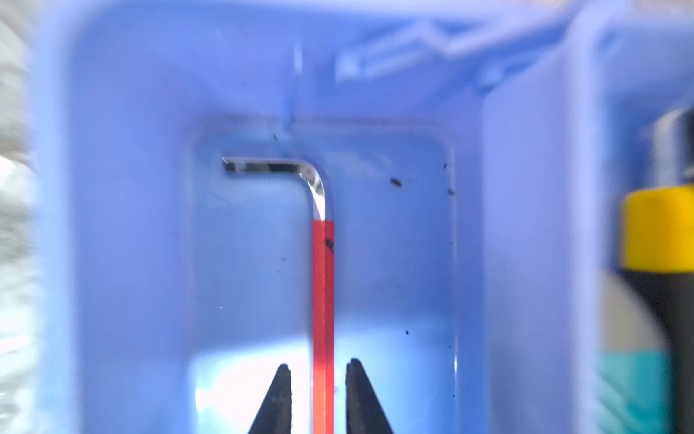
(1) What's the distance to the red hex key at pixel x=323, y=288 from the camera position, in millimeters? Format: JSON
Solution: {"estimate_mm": 131}
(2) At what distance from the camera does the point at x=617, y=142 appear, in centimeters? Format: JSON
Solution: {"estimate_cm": 8.4}
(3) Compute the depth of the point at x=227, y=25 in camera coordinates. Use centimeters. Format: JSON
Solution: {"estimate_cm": 6.5}
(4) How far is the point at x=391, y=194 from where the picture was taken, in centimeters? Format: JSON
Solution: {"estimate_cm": 14.5}
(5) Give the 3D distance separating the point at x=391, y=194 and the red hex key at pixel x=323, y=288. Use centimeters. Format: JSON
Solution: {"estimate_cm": 5.7}
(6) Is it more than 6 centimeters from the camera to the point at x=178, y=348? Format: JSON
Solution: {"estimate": true}
